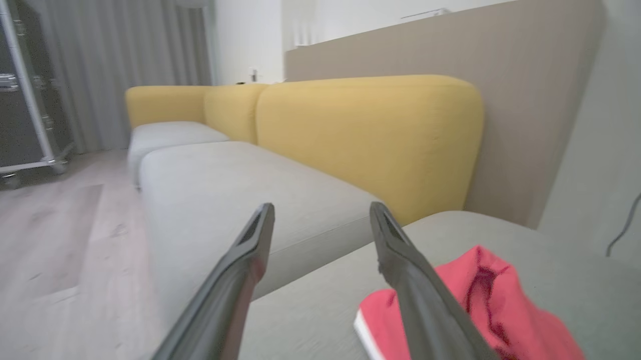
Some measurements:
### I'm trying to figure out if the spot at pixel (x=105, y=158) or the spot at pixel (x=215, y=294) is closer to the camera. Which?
the spot at pixel (x=215, y=294)

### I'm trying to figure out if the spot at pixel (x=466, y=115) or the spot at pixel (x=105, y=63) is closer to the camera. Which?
the spot at pixel (x=466, y=115)

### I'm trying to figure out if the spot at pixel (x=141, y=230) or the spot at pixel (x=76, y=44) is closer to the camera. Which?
the spot at pixel (x=141, y=230)

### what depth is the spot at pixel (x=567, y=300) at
around 30.0 centimetres

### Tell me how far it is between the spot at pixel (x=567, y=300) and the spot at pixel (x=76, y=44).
around 369.9 centimetres

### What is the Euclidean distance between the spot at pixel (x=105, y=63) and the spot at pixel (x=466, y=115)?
around 335.6 centimetres

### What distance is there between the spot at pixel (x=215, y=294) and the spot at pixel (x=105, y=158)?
around 305.2 centimetres

